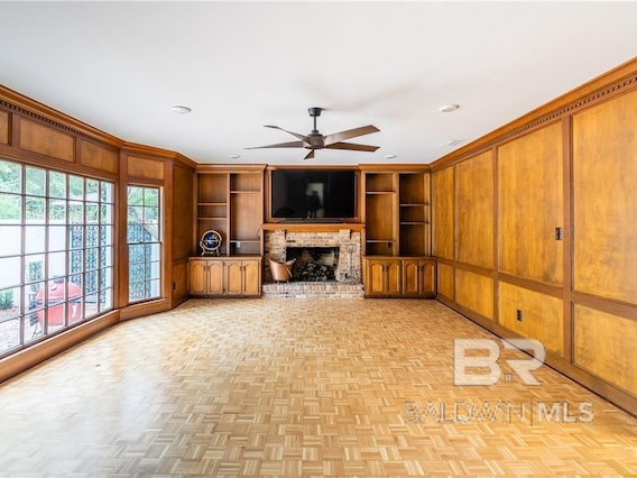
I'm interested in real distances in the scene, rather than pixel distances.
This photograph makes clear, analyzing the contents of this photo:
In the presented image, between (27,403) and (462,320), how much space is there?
5220mm

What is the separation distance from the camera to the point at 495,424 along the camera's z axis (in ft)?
7.79

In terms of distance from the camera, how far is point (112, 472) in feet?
5.98

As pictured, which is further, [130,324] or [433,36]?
[130,324]

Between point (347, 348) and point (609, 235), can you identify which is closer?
point (609, 235)

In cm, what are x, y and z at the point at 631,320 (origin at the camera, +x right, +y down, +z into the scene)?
(239, 62, 255)

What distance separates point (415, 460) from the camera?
2.00 m

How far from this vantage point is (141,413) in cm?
240

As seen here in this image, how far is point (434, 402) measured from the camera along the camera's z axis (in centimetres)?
265

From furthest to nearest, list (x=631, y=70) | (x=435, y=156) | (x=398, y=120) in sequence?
(x=435, y=156), (x=398, y=120), (x=631, y=70)

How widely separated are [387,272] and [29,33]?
227 inches

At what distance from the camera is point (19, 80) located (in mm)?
2626

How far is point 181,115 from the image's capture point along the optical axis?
351cm

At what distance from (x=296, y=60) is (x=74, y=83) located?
1.99 m

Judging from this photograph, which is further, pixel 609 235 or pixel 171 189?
pixel 171 189

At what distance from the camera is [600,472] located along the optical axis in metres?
1.95

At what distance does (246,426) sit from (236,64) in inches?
105

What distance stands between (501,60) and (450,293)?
4203mm

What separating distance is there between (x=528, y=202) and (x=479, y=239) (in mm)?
1172

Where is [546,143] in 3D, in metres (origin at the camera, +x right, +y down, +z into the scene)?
(2.39, -1.01, 3.48)

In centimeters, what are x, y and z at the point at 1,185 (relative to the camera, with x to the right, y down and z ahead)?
(-301, -50, 292)

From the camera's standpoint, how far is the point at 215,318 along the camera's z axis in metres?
4.98

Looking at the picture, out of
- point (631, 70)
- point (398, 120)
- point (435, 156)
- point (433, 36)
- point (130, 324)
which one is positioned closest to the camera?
point (433, 36)
